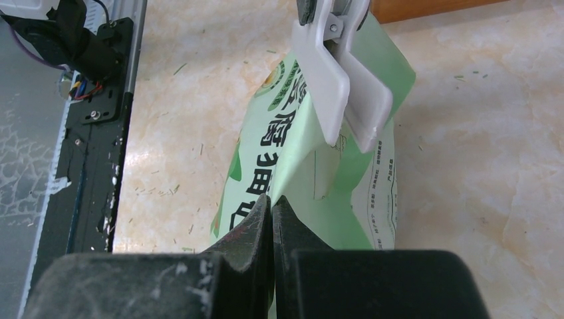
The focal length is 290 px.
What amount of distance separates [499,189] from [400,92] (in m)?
0.17

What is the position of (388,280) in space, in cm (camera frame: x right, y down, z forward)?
(1.2, 1.3, 3.2)

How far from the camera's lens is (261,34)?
419mm

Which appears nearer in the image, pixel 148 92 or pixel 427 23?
pixel 427 23

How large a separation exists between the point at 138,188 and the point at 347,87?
386mm

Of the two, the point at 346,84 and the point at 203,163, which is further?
the point at 203,163

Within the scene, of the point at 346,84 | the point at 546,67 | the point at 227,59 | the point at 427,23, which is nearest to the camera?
the point at 346,84

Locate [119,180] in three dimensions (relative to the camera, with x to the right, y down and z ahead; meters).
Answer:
(-0.235, 0.027, 0.413)

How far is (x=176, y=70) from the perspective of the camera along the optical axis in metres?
0.45

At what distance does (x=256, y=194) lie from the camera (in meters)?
0.17

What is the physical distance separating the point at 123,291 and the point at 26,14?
0.46 metres

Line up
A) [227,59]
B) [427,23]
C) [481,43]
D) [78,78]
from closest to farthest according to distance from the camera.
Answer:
[481,43], [427,23], [227,59], [78,78]

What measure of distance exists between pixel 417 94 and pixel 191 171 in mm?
296

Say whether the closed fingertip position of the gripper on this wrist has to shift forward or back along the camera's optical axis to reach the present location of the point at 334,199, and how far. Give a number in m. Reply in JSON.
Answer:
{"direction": "forward", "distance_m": 0.039}

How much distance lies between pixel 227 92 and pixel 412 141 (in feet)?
0.82

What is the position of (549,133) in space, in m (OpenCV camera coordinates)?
(0.265, -0.028, 0.282)

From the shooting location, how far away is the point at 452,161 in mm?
299

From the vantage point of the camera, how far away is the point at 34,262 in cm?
40.1

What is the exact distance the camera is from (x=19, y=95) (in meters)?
0.53

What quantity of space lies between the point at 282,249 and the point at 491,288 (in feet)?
0.91

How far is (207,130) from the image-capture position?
395 mm

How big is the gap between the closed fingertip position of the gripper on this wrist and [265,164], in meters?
0.04

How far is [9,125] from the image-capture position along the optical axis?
50.6 cm

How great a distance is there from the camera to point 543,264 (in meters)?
0.25

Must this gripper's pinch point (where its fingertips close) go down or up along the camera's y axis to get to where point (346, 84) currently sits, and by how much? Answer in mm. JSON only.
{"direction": "up", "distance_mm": 44}

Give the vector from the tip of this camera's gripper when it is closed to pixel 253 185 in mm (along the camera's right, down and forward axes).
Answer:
(-14, -6, 28)
